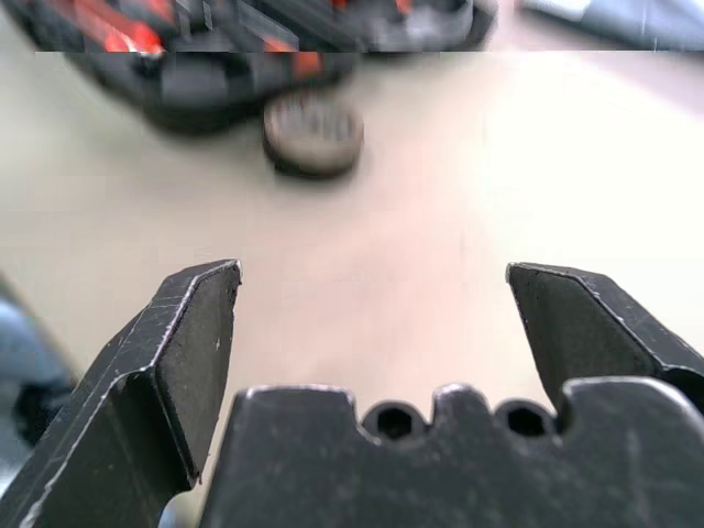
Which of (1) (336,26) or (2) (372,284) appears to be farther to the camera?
(1) (336,26)

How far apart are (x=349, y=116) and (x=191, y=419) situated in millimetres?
206

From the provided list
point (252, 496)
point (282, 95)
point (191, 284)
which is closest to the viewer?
point (252, 496)

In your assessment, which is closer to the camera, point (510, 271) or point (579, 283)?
point (579, 283)

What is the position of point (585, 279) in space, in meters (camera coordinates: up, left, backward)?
(-0.004, -0.042, -0.078)

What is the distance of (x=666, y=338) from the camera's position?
0.064m

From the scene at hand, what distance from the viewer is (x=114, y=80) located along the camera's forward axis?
0.697 ft

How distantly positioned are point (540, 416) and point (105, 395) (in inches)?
2.13

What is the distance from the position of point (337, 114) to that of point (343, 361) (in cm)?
14.6

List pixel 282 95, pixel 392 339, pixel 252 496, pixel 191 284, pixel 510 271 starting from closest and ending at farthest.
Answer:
pixel 252 496 < pixel 191 284 < pixel 510 271 < pixel 392 339 < pixel 282 95

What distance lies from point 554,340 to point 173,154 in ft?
0.618

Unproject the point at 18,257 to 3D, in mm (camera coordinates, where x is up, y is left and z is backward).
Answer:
(0, 125, -162)

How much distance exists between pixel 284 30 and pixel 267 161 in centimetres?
10.1

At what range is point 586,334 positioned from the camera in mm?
75

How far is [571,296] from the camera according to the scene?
0.080 m

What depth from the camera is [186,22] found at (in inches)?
9.64

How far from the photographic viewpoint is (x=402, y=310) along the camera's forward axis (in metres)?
0.173

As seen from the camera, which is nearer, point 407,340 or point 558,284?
point 558,284

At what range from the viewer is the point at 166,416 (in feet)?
0.199

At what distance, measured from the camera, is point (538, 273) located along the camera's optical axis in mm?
93

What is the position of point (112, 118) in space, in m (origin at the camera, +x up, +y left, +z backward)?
(0.071, 0.120, -0.219)

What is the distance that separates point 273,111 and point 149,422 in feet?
0.642

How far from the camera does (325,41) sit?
257 millimetres
